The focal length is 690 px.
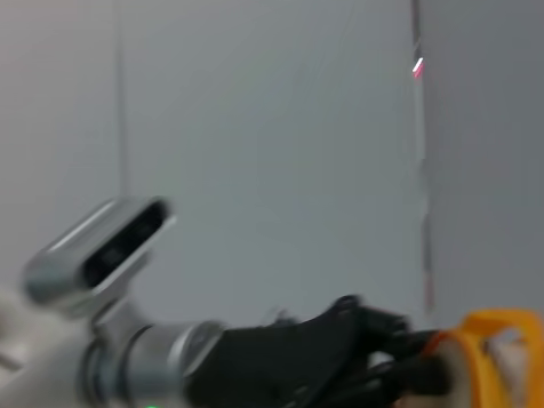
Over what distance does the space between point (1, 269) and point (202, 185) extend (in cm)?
24.5

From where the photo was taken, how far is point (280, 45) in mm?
893

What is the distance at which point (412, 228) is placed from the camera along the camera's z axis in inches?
37.75

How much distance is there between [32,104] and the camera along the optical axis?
2.623 ft

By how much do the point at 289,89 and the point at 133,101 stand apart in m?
0.201

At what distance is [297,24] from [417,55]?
181 mm

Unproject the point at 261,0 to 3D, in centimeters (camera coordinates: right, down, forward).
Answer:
(-1.4, -26.1, 88.3)

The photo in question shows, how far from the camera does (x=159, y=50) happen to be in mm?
844

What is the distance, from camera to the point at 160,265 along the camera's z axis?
85.0 centimetres

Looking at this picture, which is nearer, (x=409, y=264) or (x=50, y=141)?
(x=50, y=141)

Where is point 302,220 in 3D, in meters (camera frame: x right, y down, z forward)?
(0.040, 0.021, 0.908)

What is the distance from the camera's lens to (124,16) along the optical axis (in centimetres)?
82.9

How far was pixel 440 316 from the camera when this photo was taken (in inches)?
38.17

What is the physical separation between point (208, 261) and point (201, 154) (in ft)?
0.436

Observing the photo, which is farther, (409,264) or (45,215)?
(409,264)

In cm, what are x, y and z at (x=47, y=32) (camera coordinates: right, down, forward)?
(-25.6, -19.7, 80.2)

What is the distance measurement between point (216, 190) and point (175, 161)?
62 mm

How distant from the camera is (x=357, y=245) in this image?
0.934m

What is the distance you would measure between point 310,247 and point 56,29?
409 millimetres

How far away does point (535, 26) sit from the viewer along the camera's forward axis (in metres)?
0.733
